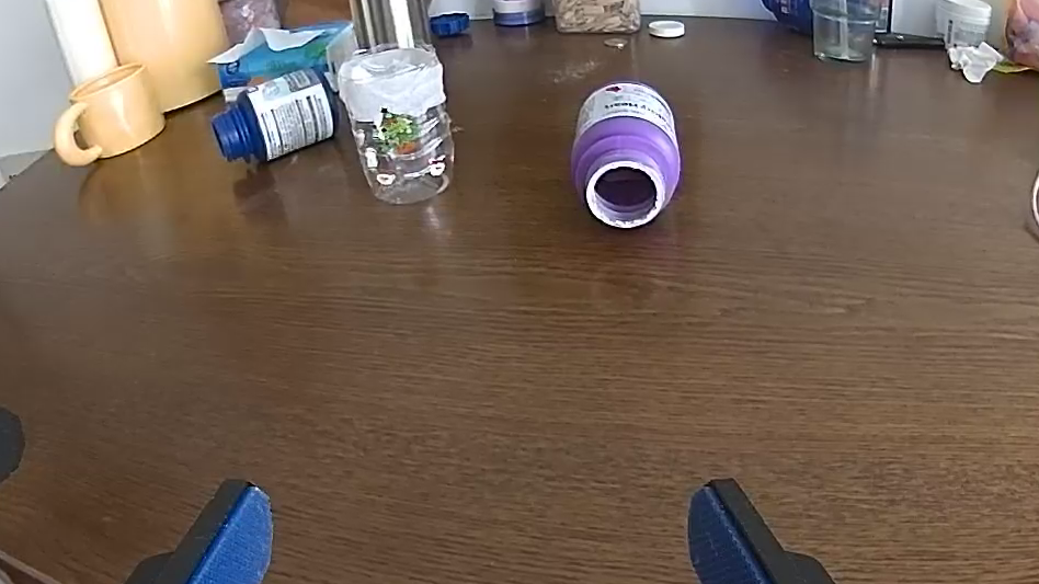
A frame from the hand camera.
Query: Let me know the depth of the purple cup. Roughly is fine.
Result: 0.34 m from the camera.
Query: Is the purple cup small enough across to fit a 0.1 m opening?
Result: yes
